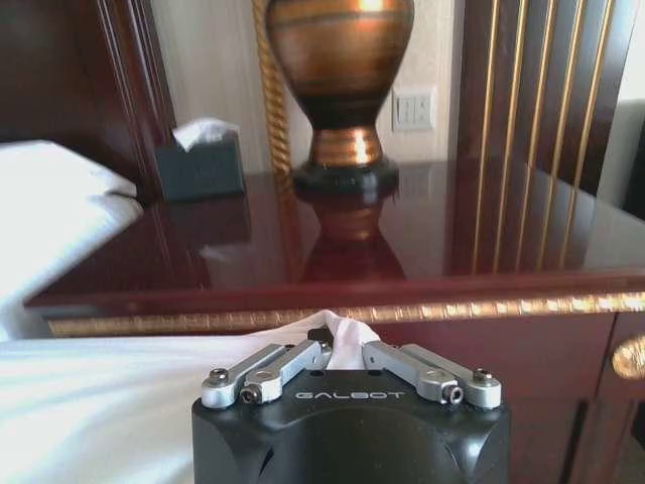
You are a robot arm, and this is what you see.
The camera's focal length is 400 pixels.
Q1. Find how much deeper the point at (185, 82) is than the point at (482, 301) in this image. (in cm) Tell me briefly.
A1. 47.9 centimetres, approximately.

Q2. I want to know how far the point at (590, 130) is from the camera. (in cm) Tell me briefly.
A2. Roughly 91.2 centimetres.

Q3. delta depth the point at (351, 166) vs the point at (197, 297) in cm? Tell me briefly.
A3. The point at (351, 166) is farther by 24.4 centimetres.

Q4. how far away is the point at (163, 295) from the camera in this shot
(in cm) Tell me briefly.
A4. It's 41.2 centimetres away.

